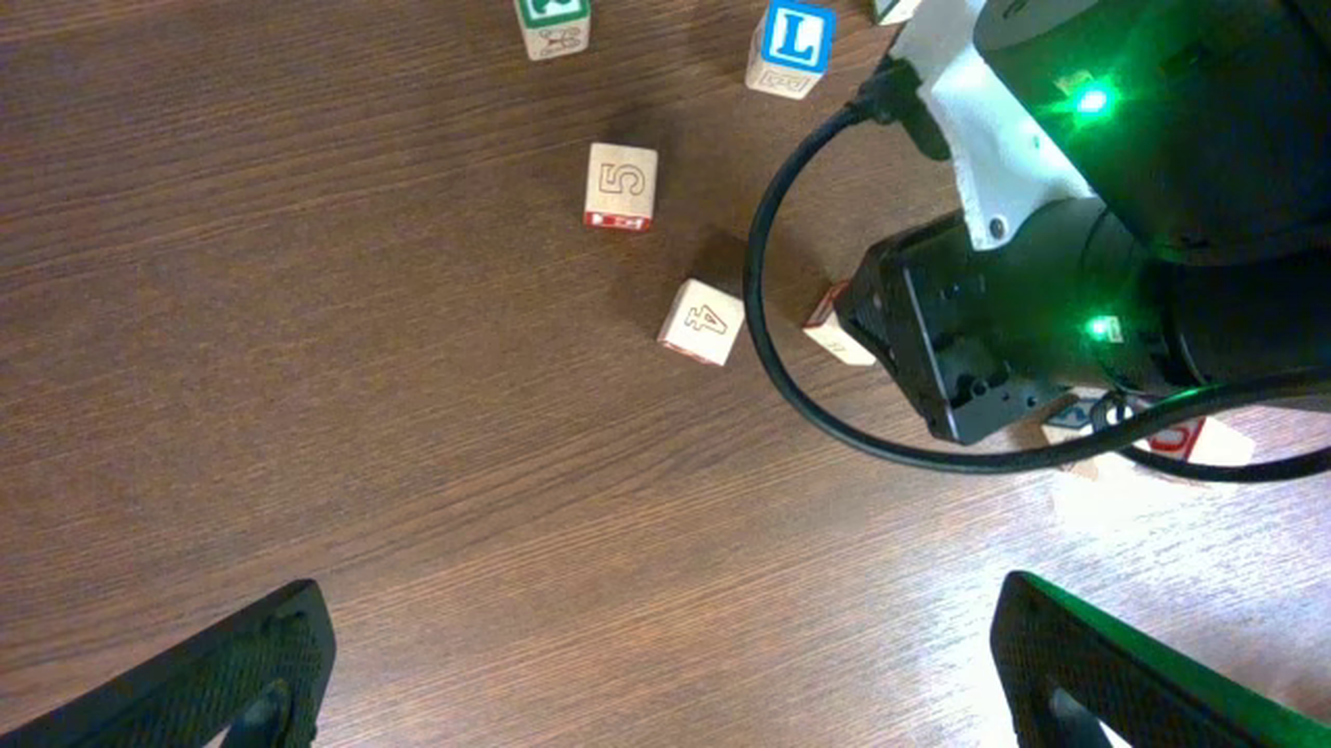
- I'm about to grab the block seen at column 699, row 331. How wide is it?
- 3 centimetres
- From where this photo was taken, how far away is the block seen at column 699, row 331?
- 30 centimetres or so.
